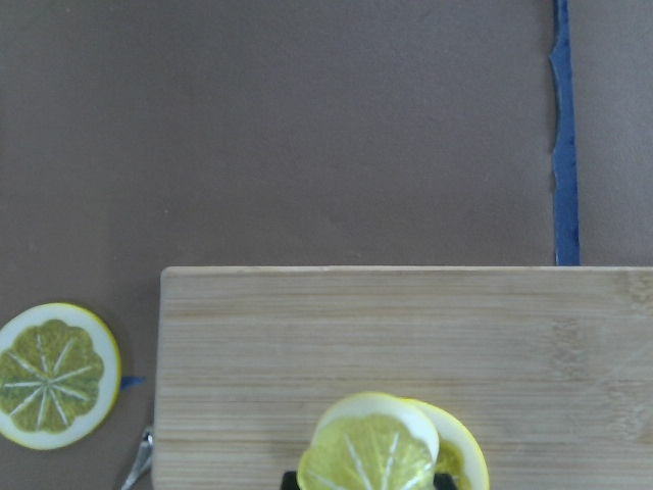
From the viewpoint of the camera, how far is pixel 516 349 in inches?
7.01

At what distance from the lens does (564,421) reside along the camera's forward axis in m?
0.18

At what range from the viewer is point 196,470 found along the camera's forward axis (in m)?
0.18

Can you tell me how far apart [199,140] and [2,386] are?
5.22 inches

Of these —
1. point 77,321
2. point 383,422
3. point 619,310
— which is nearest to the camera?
point 383,422

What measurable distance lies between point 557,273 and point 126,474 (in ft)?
0.63

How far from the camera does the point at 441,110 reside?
20.7 centimetres

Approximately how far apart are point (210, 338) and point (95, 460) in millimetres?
76

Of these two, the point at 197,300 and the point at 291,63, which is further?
the point at 291,63

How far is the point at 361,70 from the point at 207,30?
73 mm

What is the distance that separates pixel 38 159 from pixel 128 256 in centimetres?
6.1

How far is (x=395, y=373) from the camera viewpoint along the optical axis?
179 millimetres

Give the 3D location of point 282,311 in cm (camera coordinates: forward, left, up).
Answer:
(18.2, 1.8, -2.6)

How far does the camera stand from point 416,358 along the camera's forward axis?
0.587ft

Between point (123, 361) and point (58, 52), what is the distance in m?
0.14

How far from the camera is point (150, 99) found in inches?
8.35

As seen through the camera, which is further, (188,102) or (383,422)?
(188,102)

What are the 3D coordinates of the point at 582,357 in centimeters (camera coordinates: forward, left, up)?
(17.7, -9.6, -4.3)

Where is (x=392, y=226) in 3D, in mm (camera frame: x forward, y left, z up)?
(202, -28, 7)

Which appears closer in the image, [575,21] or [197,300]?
[197,300]

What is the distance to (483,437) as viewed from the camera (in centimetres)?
17.6

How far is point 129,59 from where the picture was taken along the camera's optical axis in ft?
0.70

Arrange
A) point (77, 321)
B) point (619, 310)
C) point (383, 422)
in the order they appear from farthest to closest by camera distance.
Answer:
point (77, 321) → point (619, 310) → point (383, 422)
